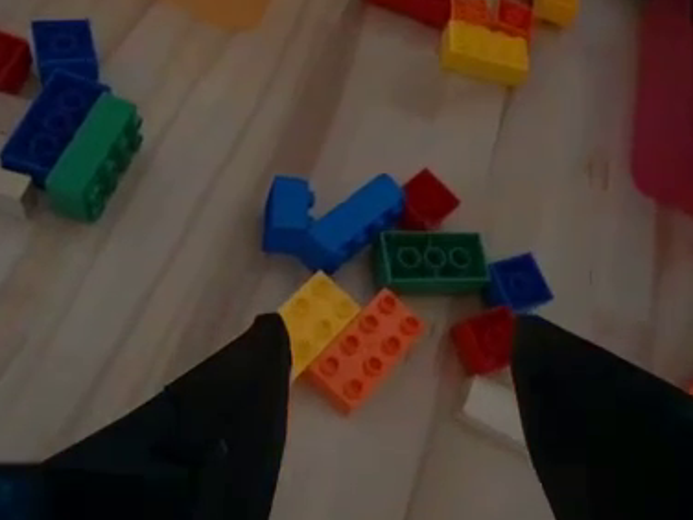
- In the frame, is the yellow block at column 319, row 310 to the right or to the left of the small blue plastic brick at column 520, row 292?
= left
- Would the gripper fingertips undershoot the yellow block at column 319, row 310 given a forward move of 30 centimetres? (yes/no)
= no
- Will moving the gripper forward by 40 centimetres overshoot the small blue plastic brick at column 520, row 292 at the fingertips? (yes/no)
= yes
